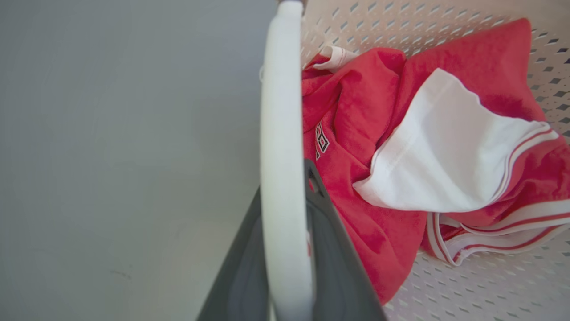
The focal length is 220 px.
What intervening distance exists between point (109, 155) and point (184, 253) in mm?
116

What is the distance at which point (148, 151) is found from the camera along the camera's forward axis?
205 mm

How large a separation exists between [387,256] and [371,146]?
0.07 metres

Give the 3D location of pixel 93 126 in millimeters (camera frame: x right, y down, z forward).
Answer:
(-179, -25, 198)

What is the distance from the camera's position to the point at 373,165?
152 millimetres

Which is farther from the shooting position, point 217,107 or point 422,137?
point 217,107

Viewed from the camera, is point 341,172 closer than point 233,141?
Yes

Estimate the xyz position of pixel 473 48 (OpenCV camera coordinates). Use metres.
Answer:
(0.130, -0.072, 0.143)

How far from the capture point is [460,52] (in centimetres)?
14.6

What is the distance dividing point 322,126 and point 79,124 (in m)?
0.22

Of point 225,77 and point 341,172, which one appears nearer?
point 341,172

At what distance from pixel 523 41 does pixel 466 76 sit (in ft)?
0.13

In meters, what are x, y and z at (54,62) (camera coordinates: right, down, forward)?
(-0.219, -0.087, 0.195)

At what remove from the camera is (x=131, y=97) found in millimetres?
206

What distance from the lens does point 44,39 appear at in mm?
194

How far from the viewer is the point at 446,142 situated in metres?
0.14

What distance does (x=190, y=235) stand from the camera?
0.21 metres

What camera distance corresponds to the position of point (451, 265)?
0.586 feet

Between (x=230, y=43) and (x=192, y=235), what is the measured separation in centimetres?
19.5

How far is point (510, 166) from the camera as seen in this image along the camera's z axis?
0.14 m

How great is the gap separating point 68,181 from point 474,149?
1.070ft
